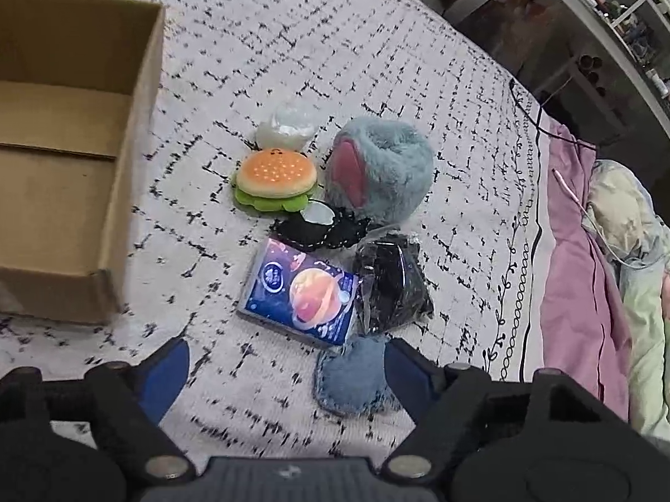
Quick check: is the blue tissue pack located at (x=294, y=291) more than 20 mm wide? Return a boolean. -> true
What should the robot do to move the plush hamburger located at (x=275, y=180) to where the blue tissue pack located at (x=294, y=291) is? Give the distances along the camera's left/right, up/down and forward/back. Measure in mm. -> 12 mm to the right, 74 mm down and 30 mm back
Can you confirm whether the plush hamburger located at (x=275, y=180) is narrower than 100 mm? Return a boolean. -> true
